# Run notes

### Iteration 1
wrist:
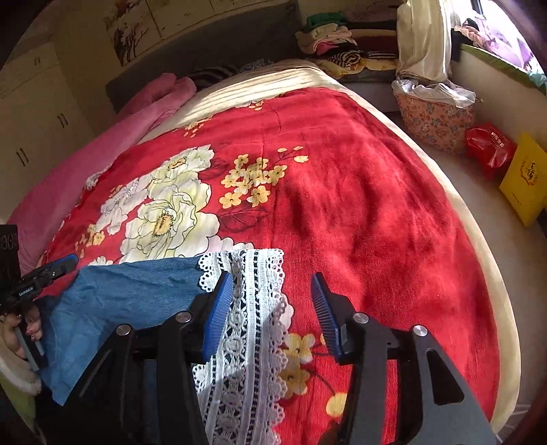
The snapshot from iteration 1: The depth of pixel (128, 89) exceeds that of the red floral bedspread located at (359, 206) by 132 centimetres.
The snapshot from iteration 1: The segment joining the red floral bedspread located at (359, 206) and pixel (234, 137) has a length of 28 centimetres.

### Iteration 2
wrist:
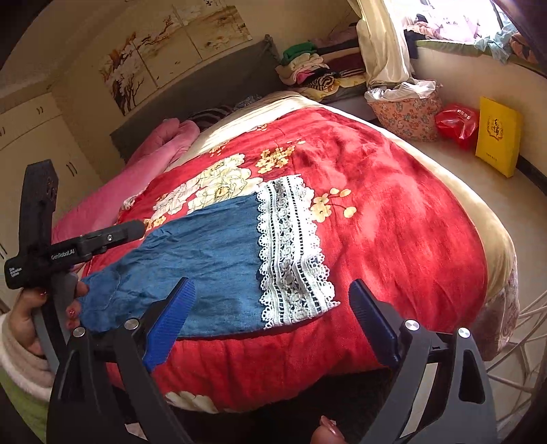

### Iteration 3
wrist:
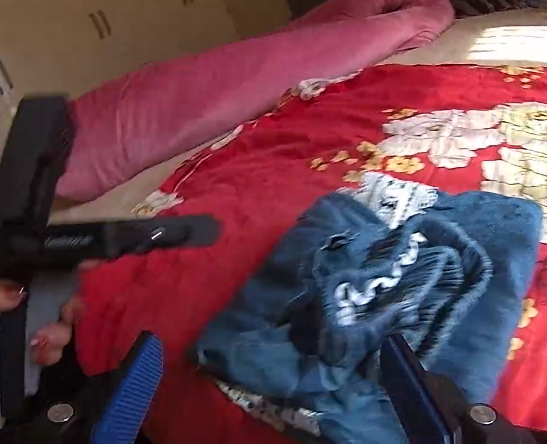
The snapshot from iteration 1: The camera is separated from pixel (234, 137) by 36 centimetres.
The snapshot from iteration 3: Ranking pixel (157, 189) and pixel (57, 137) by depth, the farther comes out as pixel (157, 189).
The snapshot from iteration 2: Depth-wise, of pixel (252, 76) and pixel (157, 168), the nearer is pixel (157, 168).
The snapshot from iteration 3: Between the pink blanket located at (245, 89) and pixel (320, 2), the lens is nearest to the pink blanket located at (245, 89).
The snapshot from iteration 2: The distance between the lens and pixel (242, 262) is 23 centimetres.
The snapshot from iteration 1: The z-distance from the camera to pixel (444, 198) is 15 centimetres.
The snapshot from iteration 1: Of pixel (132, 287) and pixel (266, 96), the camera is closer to pixel (132, 287).
